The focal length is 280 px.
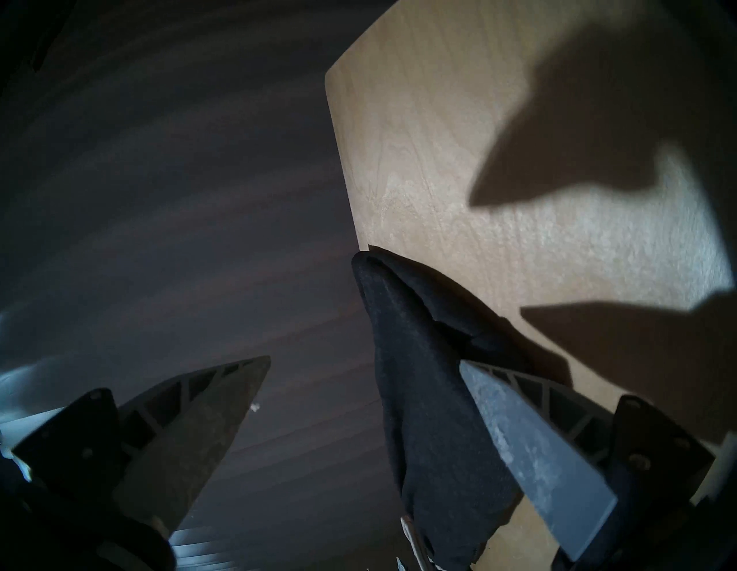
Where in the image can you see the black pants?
[419, 379]

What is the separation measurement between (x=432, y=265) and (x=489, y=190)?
0.080 m

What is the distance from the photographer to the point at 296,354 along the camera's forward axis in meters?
1.005

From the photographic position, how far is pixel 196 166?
671 millimetres

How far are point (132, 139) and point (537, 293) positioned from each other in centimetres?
89.0

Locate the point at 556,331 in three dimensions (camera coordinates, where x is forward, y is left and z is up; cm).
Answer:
(10.8, -7.9, -2.0)

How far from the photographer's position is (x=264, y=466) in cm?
118.2

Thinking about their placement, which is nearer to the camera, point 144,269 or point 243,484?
point 144,269

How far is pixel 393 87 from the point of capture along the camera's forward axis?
6.26 inches

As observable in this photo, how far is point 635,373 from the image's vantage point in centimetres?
7.6

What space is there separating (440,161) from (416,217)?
5.1cm

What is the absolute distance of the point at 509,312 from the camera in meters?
0.133

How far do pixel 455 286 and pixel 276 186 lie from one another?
27.89 inches

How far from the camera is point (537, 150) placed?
0.089 meters

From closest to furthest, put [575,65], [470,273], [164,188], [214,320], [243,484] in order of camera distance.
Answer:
[575,65] < [470,273] < [164,188] < [214,320] < [243,484]

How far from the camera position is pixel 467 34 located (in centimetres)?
9.4

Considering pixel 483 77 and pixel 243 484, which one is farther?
pixel 243 484

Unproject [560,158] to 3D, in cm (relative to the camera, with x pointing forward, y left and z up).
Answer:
(8.2, -6.4, 4.1)
